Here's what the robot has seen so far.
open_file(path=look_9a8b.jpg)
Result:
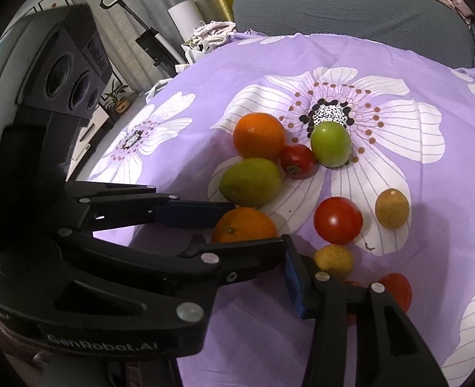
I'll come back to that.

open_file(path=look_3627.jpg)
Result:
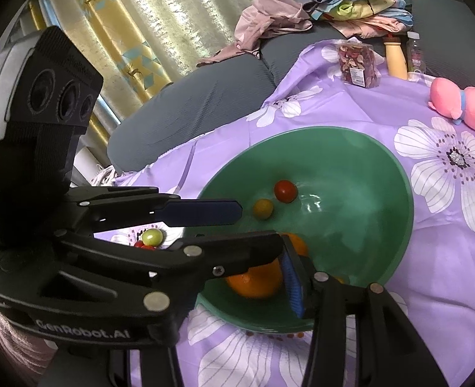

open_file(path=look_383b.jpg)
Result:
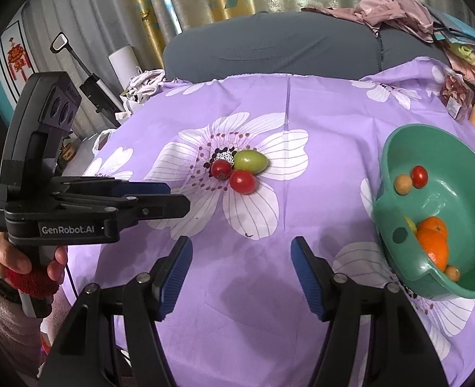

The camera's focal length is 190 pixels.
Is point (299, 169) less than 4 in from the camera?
Nope
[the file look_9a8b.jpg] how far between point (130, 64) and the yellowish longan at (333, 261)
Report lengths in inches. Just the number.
90.6
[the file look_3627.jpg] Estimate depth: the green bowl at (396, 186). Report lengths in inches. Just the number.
4.3
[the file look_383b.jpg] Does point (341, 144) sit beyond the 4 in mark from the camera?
Yep
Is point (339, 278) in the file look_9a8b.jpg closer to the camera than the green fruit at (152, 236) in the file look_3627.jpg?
Yep
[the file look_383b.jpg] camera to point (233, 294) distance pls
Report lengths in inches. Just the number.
6.2
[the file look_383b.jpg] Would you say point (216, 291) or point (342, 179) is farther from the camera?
point (342, 179)
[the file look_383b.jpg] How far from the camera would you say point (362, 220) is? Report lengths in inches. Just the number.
5.8
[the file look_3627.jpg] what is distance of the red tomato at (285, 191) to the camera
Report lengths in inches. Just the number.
9.1
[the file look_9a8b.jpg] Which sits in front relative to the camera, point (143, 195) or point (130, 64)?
point (143, 195)
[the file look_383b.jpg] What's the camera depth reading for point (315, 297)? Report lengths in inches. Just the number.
2.8
